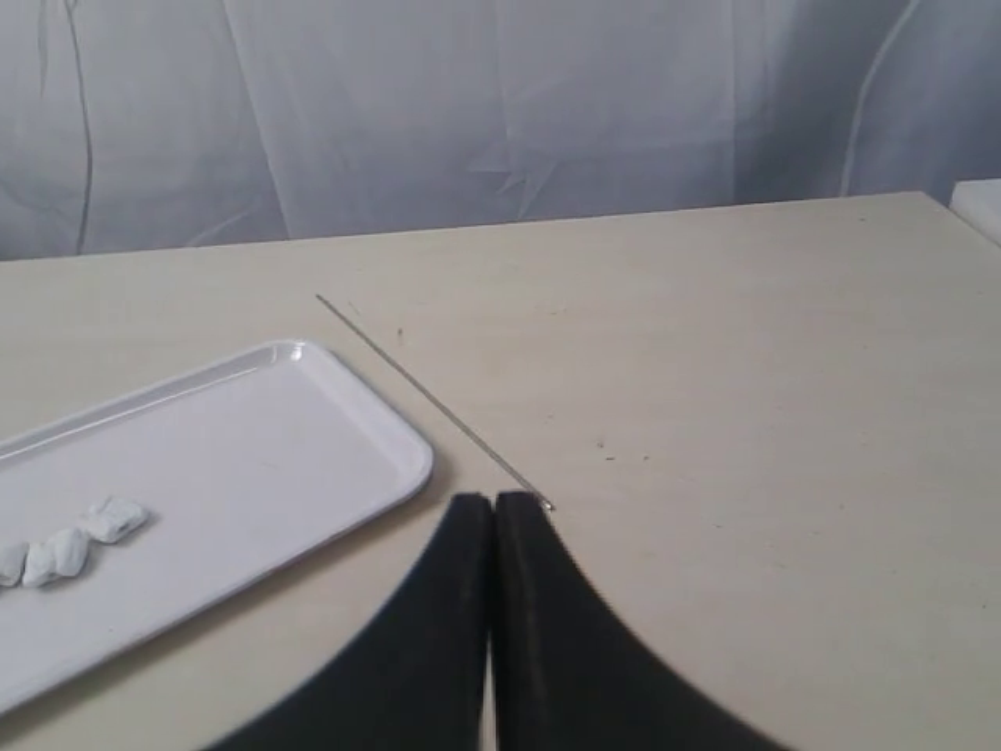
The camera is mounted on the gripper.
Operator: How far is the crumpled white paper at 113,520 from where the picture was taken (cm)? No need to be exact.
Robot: Approximately 38 cm
